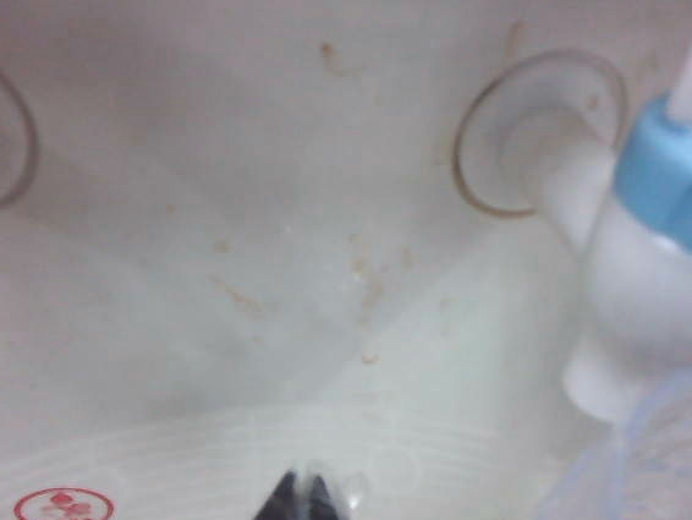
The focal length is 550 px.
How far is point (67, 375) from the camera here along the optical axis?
12.0cm

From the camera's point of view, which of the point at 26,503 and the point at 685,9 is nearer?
the point at 685,9

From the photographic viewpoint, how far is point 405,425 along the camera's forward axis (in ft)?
0.510

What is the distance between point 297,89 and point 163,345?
6.3 cm

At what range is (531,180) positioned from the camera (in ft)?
0.309

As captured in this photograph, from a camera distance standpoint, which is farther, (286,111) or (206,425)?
(206,425)

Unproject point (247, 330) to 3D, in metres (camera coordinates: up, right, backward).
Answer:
(-0.015, -0.021, -0.121)

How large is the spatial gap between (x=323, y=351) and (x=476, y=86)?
0.222 ft

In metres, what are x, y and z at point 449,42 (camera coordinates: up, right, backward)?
(0.034, 0.016, -0.088)

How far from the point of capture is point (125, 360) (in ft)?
0.394

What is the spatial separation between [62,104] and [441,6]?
0.194 feet

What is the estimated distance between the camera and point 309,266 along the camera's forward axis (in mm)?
112

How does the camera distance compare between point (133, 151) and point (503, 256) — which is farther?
point (503, 256)

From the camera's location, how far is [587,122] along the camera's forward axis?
96 mm

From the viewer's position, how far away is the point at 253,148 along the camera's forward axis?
9.4 centimetres

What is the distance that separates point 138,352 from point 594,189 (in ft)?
0.309

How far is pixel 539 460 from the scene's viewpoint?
18.1 cm
